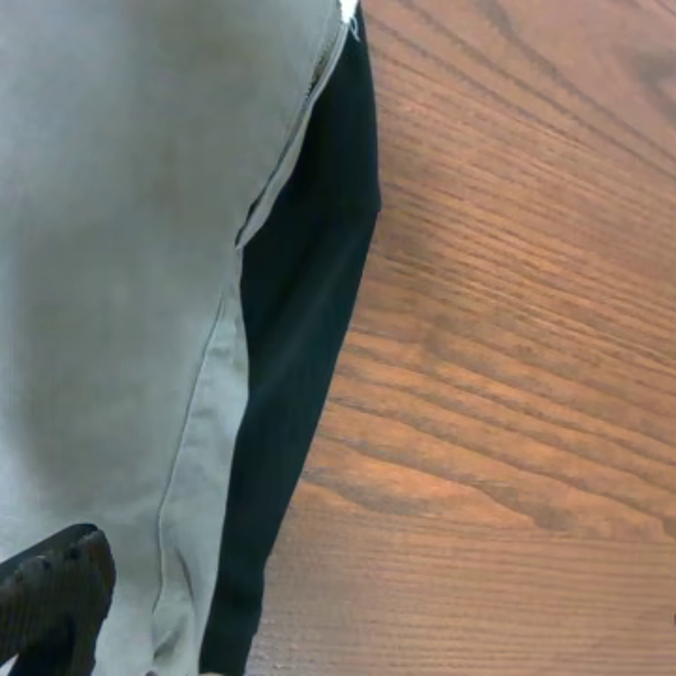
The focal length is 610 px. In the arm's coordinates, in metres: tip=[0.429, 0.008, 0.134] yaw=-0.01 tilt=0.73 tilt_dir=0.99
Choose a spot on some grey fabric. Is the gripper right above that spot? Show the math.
Grey fabric: at (46, 141)
Spot straight below the gripper: (236, 480)
Gap right in the image ≈ -0.066 m
Gap up in the image ≈ 0.104 m
Image right, in the arm's axes = (cos(yaw), sin(yaw)) = (cos(-0.01), sin(-0.01)) = (1.000, -0.010)
Image up, in the arm's axes = (-sin(yaw), cos(yaw)) = (0.010, 1.000)
Move = gap right × image right + gap up × image up = -0.066 × (1.000, -0.010) + 0.104 × (0.010, 1.000) = (-0.065, 0.105) m
Target = tip + move = (0.429, 0.008) + (-0.065, 0.105) = (0.364, 0.113) m
Distance to move = √((-0.065)² + 0.105²) = 0.123 m
Lined up (within 0.02 m)? 0.123 ≥ 0.02, so no
